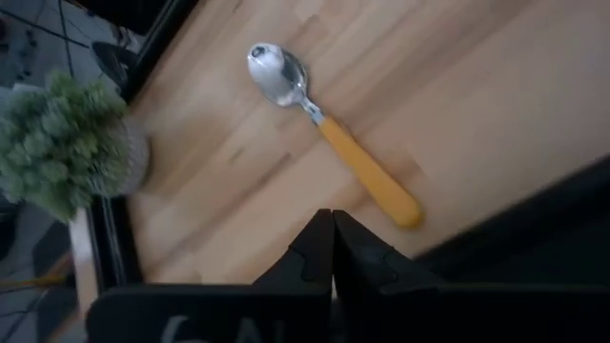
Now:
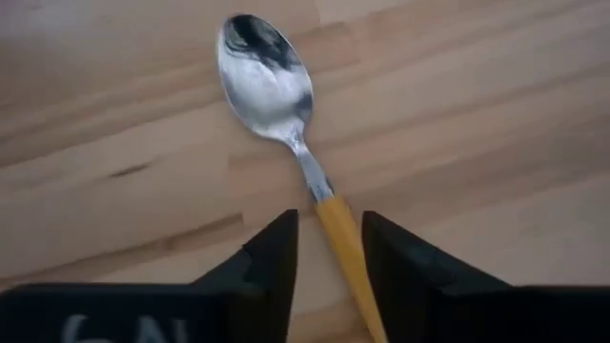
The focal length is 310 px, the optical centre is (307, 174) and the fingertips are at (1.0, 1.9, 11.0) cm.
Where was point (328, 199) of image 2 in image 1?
[323, 121]
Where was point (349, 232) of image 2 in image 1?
[335, 134]
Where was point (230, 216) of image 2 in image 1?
[284, 155]
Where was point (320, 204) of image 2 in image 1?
[320, 126]
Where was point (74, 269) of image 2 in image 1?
[229, 207]
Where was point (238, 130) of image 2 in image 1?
[275, 109]
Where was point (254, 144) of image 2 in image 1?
[284, 112]
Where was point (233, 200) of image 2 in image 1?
[283, 147]
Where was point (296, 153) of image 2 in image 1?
[304, 106]
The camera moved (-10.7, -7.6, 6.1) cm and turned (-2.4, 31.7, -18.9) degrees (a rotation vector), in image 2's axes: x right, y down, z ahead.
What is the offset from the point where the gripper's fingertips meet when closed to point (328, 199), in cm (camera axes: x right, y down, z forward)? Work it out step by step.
In image 1: (323, 121)
Lens distortion: small
Without the rotation = (323, 121) rotated by (2.4, -31.7, 18.9) degrees = (163, 78)
Disparity in x = 163 - 328 = -165 px
Pixels from centre = 163 - 307 = -144 px
Depth = (focal length · move right - pixels from centre · move ahead) / disparity = (310 · (-10.7) - (-144) · 6.1) / (-165) = (-3317 - (-878.4)) / (-165) = -2438.6 / (-165) = 14.8 cm
Right of the camera = (x - centre x) · depth / focal length = (328 - 307) · 14.8 / 310 = 1.0 cm
Down from the camera = (y - centre y) · depth / focal length = (199 - 174) · 14.8 / 310 = 1.2 cm
Offset = (right, down, depth) - fingertips = (1.0, 1.2, 14.8) - (1.0, 1.9, 11.0) = (0.0, -0.7, 3.8) cm
Between the fingers? no
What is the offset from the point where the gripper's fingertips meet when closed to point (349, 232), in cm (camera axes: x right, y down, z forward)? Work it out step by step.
In image 1: (335, 134)
Lens distortion: small
Without the rotation = (335, 134) rotated by (2.4, -31.7, 18.9) degrees = (171, 98)
Disparity in x = 171 - 349 = -178 px
Pixels from centre = 171 - 307 = -136 px
Depth = (focal length · move right - pixels from centre · move ahead) / disparity = (310 · (-10.7) - (-136) · 6.1) / (-178) = (-3317 - (-829.6)) / (-178) = -2487.4 / (-178) = 14.0 cm
Right of the camera = (x - centre x) · depth / focal length = (349 - 307) · 14.0 / 310 = 1.9 cm
Down from the camera = (y - centre y) · depth / focal length = (232 - 174) · 14.0 / 310 = 2.6 cm
Offset = (right, down, depth) - fingertips = (1.9, 2.6, 14.0) - (1.0, 1.9, 11.0) = (0.9, 0.7, 3.0) cm
Between the fingers? no
